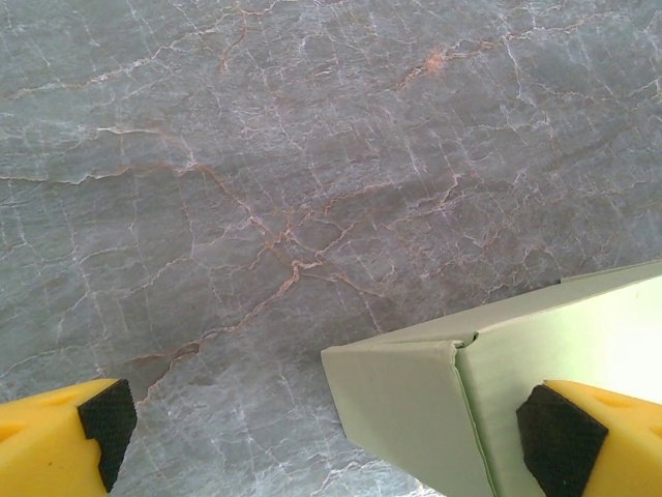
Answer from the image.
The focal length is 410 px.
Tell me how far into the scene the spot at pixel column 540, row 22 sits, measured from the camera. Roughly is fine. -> Maybe 28 centimeters.
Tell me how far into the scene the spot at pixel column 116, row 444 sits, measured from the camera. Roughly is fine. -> Maybe 9 centimeters.
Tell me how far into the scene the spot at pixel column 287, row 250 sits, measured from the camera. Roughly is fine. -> Maybe 19 centimeters.
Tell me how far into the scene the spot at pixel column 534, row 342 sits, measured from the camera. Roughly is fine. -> Maybe 10 centimeters.
